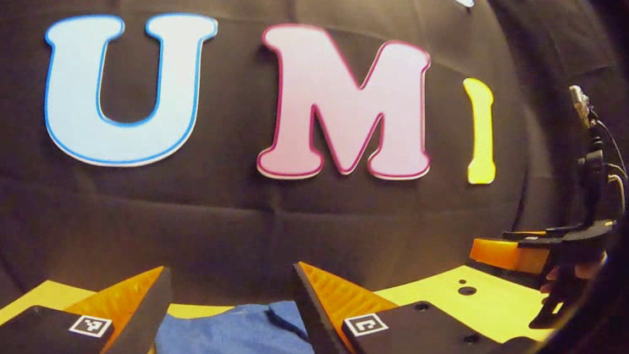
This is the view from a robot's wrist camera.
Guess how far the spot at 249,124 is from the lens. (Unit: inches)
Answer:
It's 16.9 inches away.
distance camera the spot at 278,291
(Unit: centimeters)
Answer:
That's 50.2 centimeters.
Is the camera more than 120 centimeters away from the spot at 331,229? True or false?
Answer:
false
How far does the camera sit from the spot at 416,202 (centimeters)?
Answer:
It's roughly 58.3 centimeters from the lens.
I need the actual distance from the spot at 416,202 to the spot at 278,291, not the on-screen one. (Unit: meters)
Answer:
They're about 0.358 meters apart.
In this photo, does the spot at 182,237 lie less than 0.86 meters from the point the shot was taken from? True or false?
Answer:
true
